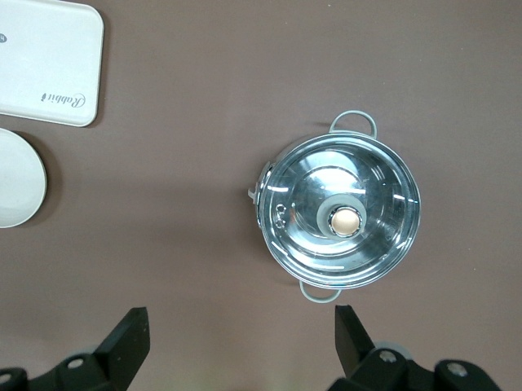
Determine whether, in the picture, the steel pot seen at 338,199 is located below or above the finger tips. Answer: The steel pot seen at 338,199 appears above the finger tips in the picture.
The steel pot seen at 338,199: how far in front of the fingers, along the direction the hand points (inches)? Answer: Approx. 11.3 in.
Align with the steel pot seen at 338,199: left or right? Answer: That's right.
